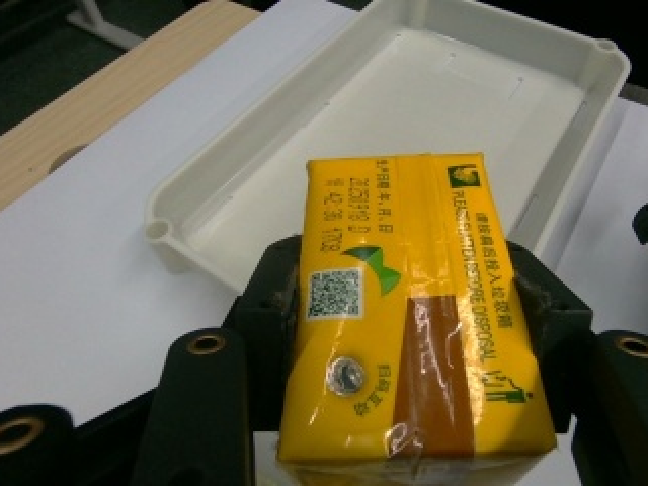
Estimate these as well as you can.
Q: Quick one: the surface at (112, 25) or the small yellow drink carton at (412, 325), which is farther out from the camera?
A: The surface at (112, 25) is further.
Q: I'd like the distance from the camera to the surface at (493, 310). Round it.
A: Roughly 8 cm from the viewpoint.
Q: What's the depth to the surface at (57, 399)? Round it.
A: The depth is 24 cm.
Q: Could you estimate how far the surface at (351, 312) is from the camera? Round it.
A: Roughly 8 cm from the viewpoint.
